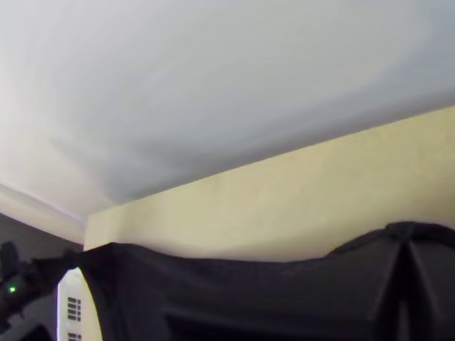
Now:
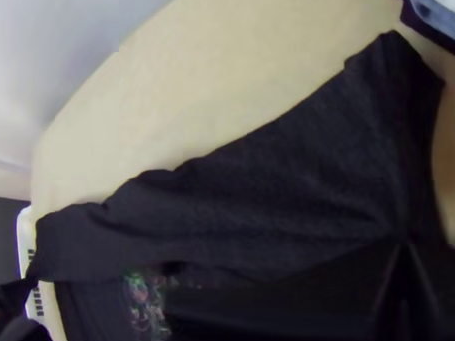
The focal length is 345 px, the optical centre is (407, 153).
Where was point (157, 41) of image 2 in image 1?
[253, 202]
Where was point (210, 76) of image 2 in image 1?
hidden
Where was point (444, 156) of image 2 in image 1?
out of view
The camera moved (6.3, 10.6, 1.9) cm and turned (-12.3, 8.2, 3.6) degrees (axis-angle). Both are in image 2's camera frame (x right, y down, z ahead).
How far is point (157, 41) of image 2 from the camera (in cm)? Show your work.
In image 1: (253, 202)
Lens distortion: too large to triangulate
Depth by eye ≈ 26.3 cm
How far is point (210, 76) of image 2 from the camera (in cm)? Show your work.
In image 1: hidden, so can't triangulate
Depth by eye ≈ 22.7 cm
